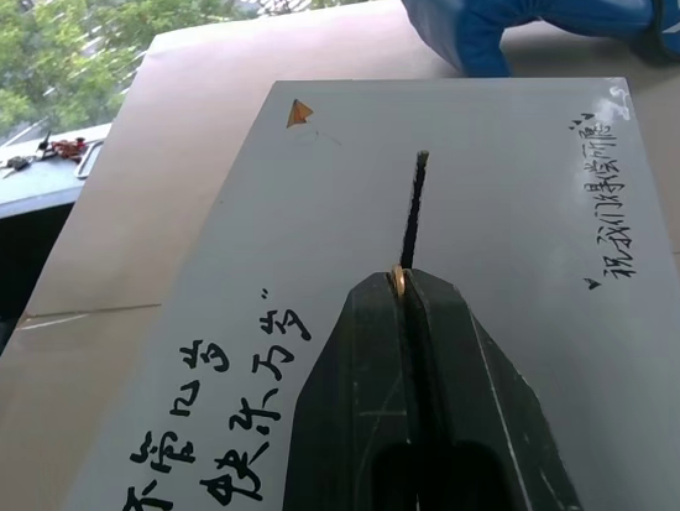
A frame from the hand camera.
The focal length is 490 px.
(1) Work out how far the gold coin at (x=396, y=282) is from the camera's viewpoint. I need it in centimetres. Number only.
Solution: 9.2
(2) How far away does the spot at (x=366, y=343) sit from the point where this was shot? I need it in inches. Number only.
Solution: 2.7
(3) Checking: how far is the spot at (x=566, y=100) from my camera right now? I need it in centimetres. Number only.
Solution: 15.0
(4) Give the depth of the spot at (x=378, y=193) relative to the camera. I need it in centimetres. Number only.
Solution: 13.6
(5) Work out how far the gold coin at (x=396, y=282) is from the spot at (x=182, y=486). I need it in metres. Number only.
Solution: 0.056
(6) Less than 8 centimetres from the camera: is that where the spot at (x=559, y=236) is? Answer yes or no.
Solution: no
